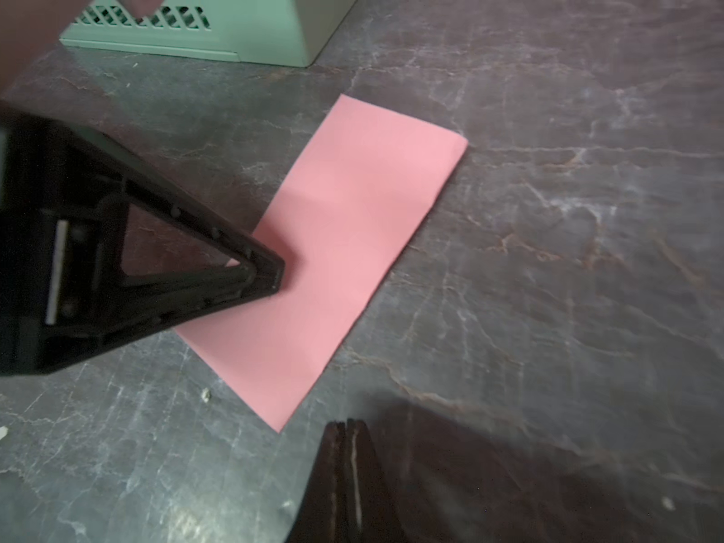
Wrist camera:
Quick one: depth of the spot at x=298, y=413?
The depth is 0.12 meters.
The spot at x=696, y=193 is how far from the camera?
Somewhere near 0.13 meters.
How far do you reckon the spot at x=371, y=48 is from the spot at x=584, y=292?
The distance is about 0.20 meters.
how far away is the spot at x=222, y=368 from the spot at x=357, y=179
Estimated: 0.11 meters.
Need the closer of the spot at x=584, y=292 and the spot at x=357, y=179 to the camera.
The nearer one is the spot at x=584, y=292.
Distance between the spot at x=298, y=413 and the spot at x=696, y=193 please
approx 0.18 meters
